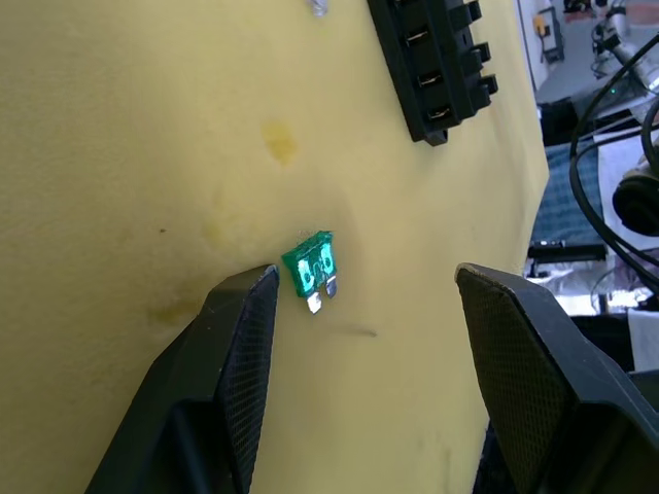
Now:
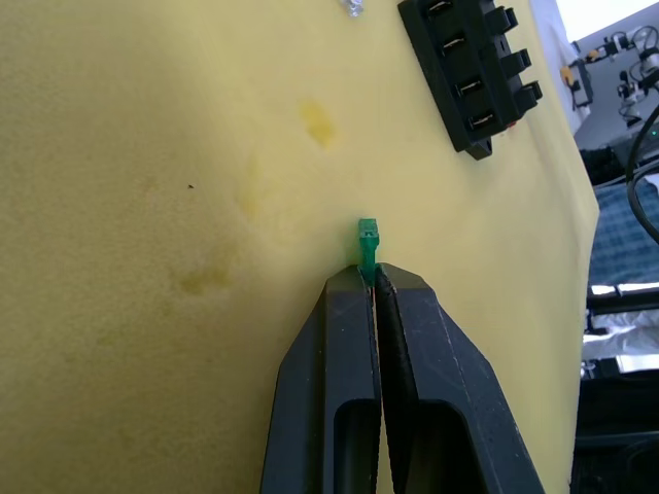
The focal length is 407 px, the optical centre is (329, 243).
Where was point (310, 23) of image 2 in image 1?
[274, 32]
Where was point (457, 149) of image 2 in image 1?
[414, 139]
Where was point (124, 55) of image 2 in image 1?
[93, 108]
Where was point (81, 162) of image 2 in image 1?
[63, 225]
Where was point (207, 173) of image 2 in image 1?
[177, 213]
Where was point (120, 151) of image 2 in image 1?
[97, 208]
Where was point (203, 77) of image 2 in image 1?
[170, 116]
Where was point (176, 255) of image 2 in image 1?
[152, 296]
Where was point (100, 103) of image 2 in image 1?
[75, 163]
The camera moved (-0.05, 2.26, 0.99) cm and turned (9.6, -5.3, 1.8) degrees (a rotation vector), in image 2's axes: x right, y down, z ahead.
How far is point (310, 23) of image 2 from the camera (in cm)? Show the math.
Match in image 1: (274, 32)
Lens distortion: small
Corrected for the turn = (274, 32) rotated by (-9.6, 5.3, -1.8) degrees = (309, 115)
Parallax in y = 115 - 23 = 92 px
Pixels from centre = 115 - 243 = -128 px
Depth = (focal length * move down - pixels from centre * move ahead) / parallax = (407 * 2.26 - (-128) * 0.99) / 92 = (919.82 - (-126.72)) / 92 = 1046.54 / 92 = 11.4 cm
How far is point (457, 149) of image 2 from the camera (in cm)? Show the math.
Match in image 1: (414, 139)
Lens distortion: small
Corrected for the turn = (414, 139) rotated by (-9.6, 5.3, -1.8) degrees = (449, 205)
Parallax in y = 205 - 149 = 56 px
Pixels from centre = 205 - 243 = -38 px
Depth = (focal length * move down - pixels from centre * move ahead) / parallax = (407 * 2.26 - (-38) * 0.99) / 56 = (919.82 - (-37.62)) / 56 = 957.44 / 56 = 17.1 cm
